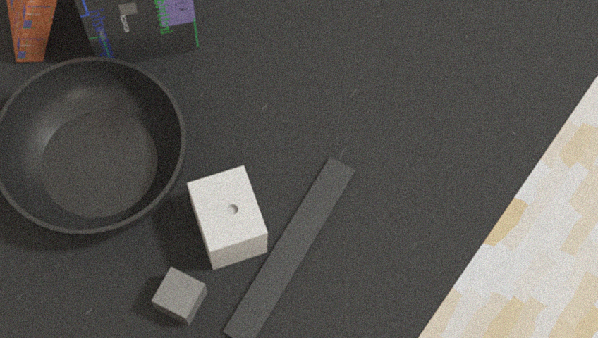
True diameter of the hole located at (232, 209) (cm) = 0.9
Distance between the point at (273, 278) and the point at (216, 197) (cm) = 9.3
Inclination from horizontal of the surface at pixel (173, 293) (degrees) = 0
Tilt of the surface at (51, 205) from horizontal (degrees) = 37
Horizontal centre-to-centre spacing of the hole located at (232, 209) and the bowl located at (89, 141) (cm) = 13.9
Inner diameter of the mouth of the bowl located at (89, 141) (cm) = 15.8
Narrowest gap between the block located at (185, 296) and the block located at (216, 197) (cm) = 2.0
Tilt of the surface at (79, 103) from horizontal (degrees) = 39
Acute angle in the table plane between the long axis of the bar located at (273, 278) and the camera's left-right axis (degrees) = 60
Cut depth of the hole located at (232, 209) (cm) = 0.6
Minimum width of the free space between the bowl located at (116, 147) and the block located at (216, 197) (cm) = 1.1
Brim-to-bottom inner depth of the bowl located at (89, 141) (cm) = 4.9
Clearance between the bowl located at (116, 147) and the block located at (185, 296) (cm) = 4.6
